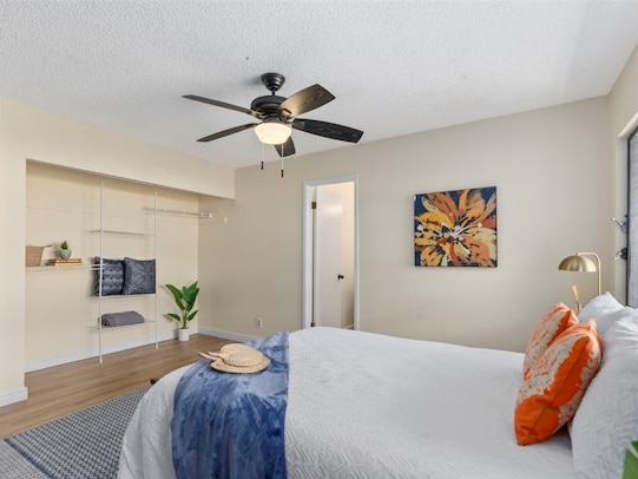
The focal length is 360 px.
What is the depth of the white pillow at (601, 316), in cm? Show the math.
Edge pixels: (609, 292), (581, 322)
Actual span ≈ 19.2 cm
Apparent span = √((609 - 581)² + (322 - 292)²) = 41 px
Distance = focal length · actual span / apparent span = 360 · 19.2 / 41 = 168.6 cm
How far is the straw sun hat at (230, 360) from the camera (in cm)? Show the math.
Edge pixels: (203, 358), (268, 358)
Actual span ≈ 33.9 cm
Apparent span = 268 - 203 = 65 px
Distance = focal length · actual span / apparent span = 360 · 33.9 / 65 = 187.8 cm
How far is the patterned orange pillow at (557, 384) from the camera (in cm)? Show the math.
Edge pixels: (588, 322), (522, 446)
Actual span ≈ 44.7 cm
Apparent span = √((588 - 522)² + (446 - 322)²) = 140 px
Distance = focal length · actual span / apparent span = 360 · 44.7 / 140 = 114.9 cm
